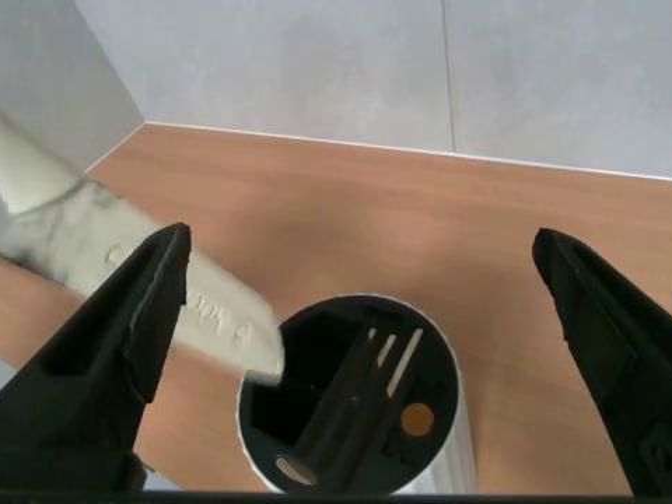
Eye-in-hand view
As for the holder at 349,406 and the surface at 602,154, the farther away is the surface at 602,154.
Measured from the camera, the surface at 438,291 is 60.2 centimetres away.
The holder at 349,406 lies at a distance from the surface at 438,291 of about 33.5 centimetres.
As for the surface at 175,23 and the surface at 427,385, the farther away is the surface at 175,23.
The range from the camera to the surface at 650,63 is 53.7 centimetres.
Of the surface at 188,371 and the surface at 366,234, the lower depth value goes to the surface at 188,371.
